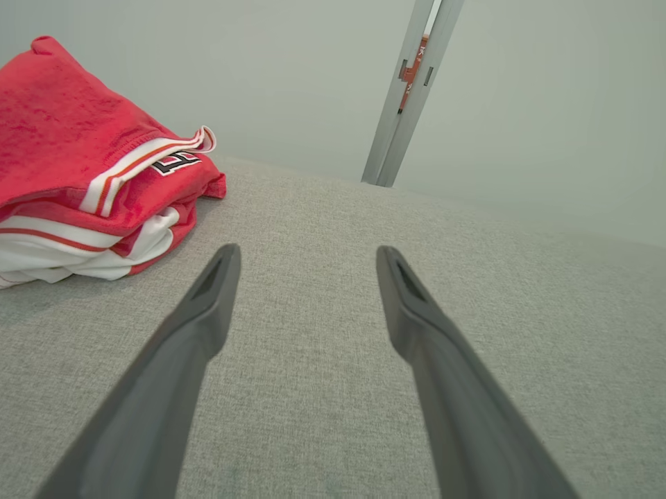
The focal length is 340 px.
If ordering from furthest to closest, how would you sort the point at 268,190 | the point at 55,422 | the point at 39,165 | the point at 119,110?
the point at 268,190
the point at 119,110
the point at 39,165
the point at 55,422

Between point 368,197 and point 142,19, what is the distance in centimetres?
55.4

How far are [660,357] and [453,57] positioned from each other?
1.882 ft

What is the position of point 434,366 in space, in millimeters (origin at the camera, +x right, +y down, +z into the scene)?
(20, 24, 72)

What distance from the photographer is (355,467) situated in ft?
0.59

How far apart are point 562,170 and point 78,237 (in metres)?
0.91

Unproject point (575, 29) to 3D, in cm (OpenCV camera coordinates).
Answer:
(44.1, -40.1, 62.9)

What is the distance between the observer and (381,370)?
0.22 metres

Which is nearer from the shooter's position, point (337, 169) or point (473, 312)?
point (473, 312)

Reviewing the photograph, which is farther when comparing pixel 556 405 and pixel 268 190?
pixel 268 190

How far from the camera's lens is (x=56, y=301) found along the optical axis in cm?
20.2

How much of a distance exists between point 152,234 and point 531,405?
27.7 cm

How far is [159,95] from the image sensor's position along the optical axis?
65.5 centimetres

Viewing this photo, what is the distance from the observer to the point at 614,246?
19.30 inches

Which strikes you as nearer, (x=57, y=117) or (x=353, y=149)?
(x=57, y=117)

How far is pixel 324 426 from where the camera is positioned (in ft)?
0.62

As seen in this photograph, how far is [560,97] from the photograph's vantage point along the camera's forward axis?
2.294 feet

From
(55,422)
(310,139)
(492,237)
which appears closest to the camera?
(55,422)

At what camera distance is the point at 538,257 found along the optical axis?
1.295ft

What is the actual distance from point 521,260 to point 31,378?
1.375 ft

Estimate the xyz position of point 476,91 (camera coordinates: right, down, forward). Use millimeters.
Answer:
(282, -313, 686)

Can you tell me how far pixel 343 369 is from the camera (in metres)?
0.22

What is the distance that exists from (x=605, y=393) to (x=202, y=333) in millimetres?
299
